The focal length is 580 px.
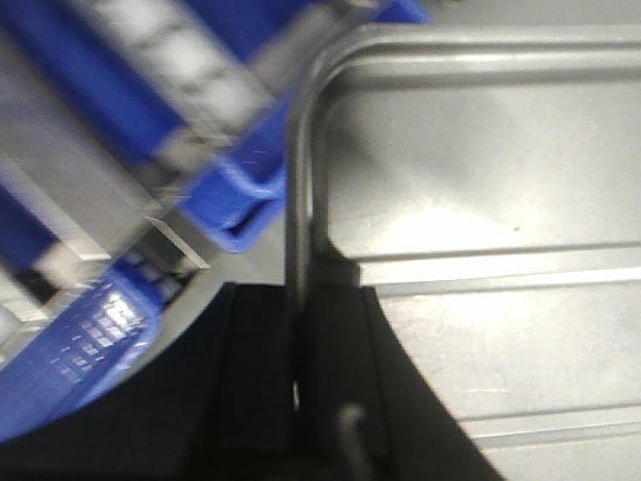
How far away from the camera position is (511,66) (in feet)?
0.42

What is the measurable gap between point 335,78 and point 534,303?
3.16 inches

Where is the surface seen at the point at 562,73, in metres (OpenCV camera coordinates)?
(0.055, -0.038, 0.134)

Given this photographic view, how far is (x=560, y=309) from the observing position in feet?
0.52

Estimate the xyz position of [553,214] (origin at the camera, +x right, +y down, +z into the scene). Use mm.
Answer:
(58, -7, 149)

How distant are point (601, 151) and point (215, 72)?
0.24m

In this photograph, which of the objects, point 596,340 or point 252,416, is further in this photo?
point 596,340

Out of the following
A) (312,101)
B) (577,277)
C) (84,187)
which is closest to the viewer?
(312,101)

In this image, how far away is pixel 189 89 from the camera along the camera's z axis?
324 millimetres

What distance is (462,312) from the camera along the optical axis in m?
0.15

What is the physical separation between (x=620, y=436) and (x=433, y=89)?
0.389 ft

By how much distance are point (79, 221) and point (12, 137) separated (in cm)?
5.6

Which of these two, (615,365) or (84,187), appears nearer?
(615,365)

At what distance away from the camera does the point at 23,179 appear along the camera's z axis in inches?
11.46

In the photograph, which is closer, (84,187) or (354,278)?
(354,278)

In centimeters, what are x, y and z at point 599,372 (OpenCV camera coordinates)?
(7.6, 3.6, 16.8)

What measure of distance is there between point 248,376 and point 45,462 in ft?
0.11

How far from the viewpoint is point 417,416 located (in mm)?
78

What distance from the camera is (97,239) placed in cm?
30.4

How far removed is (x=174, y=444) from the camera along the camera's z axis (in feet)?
0.21

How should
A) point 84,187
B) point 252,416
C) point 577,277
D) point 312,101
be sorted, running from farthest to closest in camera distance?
point 84,187 → point 577,277 → point 312,101 → point 252,416

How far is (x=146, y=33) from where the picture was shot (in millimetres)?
331

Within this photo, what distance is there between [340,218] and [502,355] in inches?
2.37
